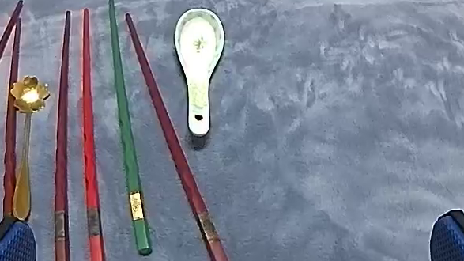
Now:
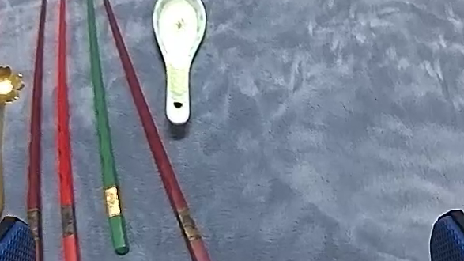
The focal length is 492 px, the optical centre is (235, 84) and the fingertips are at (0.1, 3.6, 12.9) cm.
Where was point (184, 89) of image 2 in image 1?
[204, 103]
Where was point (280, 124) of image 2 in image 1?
[294, 138]
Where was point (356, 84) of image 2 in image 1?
[365, 102]
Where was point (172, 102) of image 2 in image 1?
[194, 115]
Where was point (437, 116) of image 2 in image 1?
[440, 133]
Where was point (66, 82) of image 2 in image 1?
[91, 93]
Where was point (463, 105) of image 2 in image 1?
out of view
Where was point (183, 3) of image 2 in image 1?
[203, 22]
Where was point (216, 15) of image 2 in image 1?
[234, 34]
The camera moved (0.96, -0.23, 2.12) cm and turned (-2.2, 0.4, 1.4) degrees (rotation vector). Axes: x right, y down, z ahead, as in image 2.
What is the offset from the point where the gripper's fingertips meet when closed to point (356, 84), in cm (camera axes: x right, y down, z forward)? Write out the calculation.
In image 1: (365, 102)
Lens distortion: small
Corrected for the turn = (365, 102) rotated by (2.2, -0.4, -1.4) degrees = (361, 80)
Parallax in x = 361 - 356 = 5 px, too small to triangulate
Estimated depth ~ 32.2 cm
Right of the camera ~ 8.1 cm
Down from the camera ~ 0.0 cm
Offset = (right, down, depth) - fingertips = (8.1, 0.0, 32.2) - (0.1, 3.6, 12.9) = (8.0, -3.6, 19.3) cm
Would closing now pinch that exact spot? no
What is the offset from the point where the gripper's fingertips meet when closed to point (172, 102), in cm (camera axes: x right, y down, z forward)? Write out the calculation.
In image 1: (194, 115)
Lens distortion: small
Corrected for the turn = (194, 115) rotated by (2.2, -0.4, -1.4) degrees = (191, 97)
Parallax in x = 191 - 172 = 19 px
Pixels from centre = 191 - 235 = -44 px
Depth = (focal length * move right - pixels from centre * move ahead) / parallax = (492 * 0.96 - (-44) * 2.12) / 19 = (472.32 - (-93.28)) / 19 = 565.6 / 19 = 29.8 cm
Right of the camera = (x - centre x) * depth / focal length = (172 - 235) * 29.8 / 492 = -3.8 cm
Down from the camera = (y - centre y) * depth / focal length = (102 - 84) * 29.8 / 492 = 1.1 cm
Offset = (right, down, depth) - fingertips = (-3.8, 1.1, 29.8) - (0.1, 3.6, 12.9) = (-3.9, -2.5, 16.9) cm
Would closing now pinch that exact spot? no
